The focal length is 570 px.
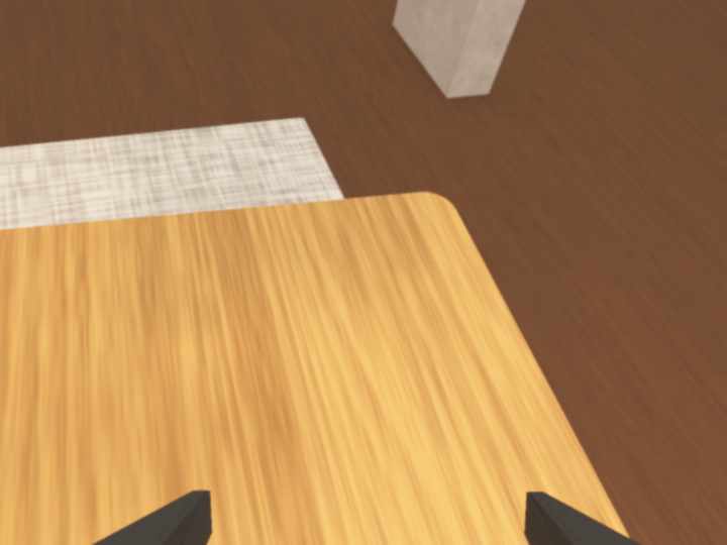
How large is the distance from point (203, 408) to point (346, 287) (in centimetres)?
9.5

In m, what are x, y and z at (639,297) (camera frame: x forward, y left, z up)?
(1.418, -0.686, -0.061)

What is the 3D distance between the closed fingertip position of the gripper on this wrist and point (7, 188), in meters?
0.26

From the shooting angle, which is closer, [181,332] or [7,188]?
[181,332]

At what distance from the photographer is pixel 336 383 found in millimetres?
262

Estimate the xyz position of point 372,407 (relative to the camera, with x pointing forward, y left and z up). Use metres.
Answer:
(0.258, -0.004, -0.061)

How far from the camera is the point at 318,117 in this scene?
64.76 inches

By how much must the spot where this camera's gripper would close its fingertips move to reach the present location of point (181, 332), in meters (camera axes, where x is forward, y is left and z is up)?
(0.099, 0.086, 0.042)

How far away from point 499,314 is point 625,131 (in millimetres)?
1829

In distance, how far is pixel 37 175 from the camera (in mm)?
310

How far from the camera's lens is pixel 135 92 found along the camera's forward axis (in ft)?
5.17

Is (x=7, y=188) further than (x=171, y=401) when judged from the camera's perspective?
Yes

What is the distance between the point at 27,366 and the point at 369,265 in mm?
166

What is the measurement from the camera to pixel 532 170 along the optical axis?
1665 mm

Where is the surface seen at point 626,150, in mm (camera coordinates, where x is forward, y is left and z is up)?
(1811, -835, 386)

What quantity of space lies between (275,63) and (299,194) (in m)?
1.58

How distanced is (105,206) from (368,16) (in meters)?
1.98

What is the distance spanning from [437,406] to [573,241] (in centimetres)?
135.0

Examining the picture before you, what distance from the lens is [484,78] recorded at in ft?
5.94

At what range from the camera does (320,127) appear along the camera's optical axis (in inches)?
63.69

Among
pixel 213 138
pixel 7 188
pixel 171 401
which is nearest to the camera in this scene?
pixel 171 401

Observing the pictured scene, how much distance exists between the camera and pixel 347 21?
6.609ft

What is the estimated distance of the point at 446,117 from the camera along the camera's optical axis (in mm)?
1755

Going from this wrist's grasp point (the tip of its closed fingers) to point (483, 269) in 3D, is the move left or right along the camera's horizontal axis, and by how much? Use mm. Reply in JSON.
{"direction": "right", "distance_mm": 66}

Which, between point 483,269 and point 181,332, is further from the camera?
point 483,269

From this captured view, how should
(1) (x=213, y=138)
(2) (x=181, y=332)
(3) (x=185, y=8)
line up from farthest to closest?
(3) (x=185, y=8)
(1) (x=213, y=138)
(2) (x=181, y=332)
